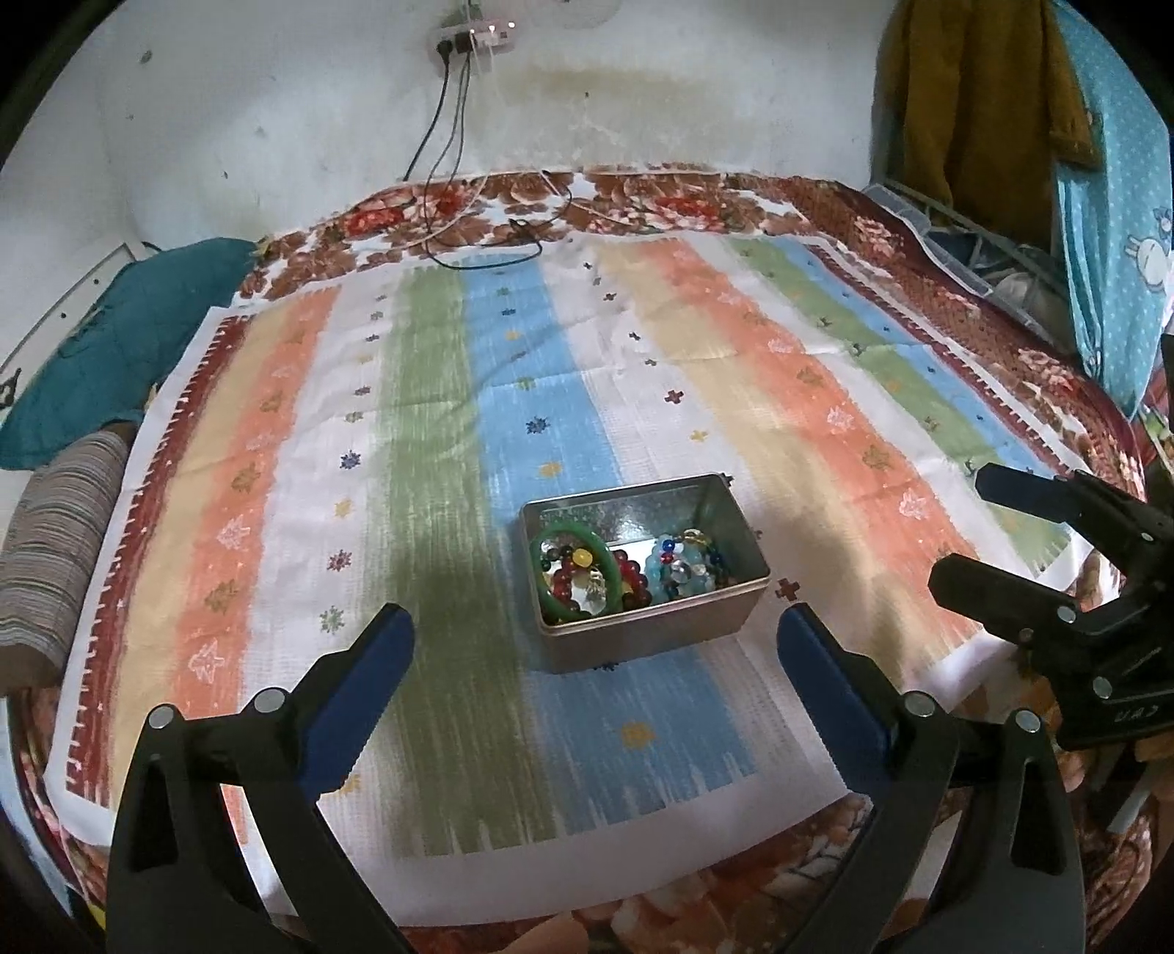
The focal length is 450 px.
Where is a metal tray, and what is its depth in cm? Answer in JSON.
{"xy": [629, 518], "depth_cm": 32.3}
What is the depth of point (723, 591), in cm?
24.9
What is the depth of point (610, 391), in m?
0.462
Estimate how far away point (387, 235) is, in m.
0.753
